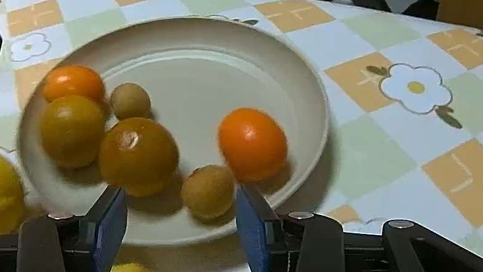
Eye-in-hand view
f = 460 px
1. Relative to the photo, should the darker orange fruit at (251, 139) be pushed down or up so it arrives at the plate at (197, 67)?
Up.
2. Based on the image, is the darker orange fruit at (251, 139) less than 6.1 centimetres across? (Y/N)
Y.
